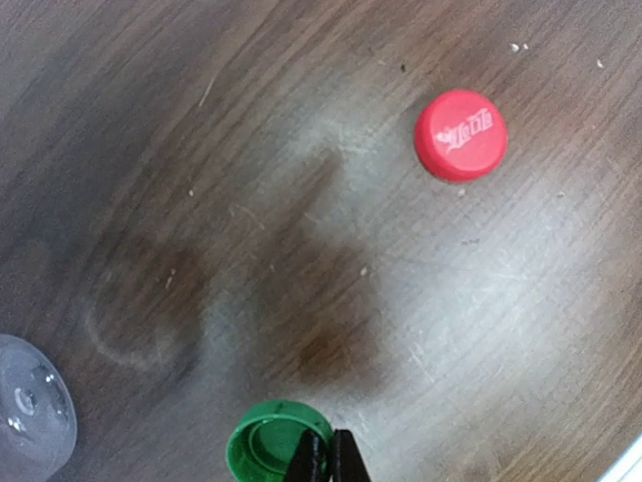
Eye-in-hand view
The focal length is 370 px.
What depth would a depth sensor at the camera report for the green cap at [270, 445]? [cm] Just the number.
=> 9.7
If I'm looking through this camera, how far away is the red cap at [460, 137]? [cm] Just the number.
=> 10.9
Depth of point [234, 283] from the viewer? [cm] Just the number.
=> 12.7
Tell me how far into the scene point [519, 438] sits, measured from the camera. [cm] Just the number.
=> 12.6
